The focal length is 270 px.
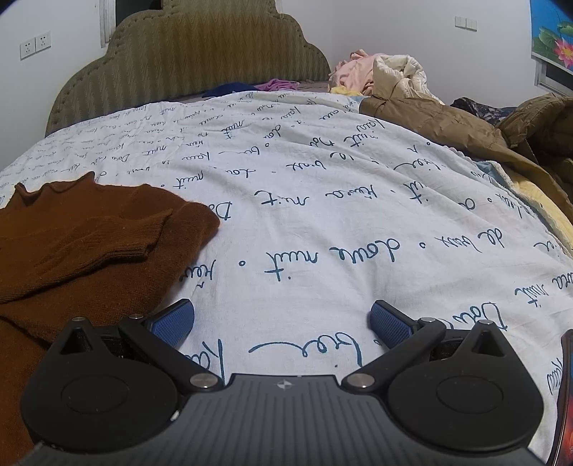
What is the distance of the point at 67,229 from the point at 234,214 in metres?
0.16

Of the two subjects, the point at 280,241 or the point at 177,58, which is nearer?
the point at 280,241

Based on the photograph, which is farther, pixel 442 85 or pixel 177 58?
pixel 442 85

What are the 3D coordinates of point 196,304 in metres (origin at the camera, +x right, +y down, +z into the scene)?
(-0.048, 0.035, 0.138)

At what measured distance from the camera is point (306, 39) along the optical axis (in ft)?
5.53

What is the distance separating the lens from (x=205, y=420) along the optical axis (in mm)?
43

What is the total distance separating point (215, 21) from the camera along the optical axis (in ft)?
3.72

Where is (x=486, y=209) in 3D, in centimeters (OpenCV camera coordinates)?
(18.6, -2.7, 19.2)

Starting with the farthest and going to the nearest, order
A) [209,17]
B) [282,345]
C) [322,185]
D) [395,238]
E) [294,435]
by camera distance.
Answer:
[209,17] → [322,185] → [395,238] → [282,345] → [294,435]

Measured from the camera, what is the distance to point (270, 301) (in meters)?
0.14

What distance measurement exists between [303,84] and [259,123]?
4.727 feet

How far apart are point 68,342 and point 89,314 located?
55 mm

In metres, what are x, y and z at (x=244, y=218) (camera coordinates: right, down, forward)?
(-0.030, -0.016, 0.201)

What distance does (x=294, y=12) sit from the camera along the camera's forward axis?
147.1 cm

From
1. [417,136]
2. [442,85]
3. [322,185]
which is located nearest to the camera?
[322,185]

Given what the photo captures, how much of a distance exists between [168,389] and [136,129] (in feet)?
1.93

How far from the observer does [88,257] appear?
0.14 m

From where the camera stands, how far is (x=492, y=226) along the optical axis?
0.18 metres

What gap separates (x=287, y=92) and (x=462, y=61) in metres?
1.65

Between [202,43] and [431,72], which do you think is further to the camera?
[431,72]

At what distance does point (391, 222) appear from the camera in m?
0.19

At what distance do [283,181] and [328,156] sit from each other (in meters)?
0.06

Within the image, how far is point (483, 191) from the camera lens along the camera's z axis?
204 millimetres
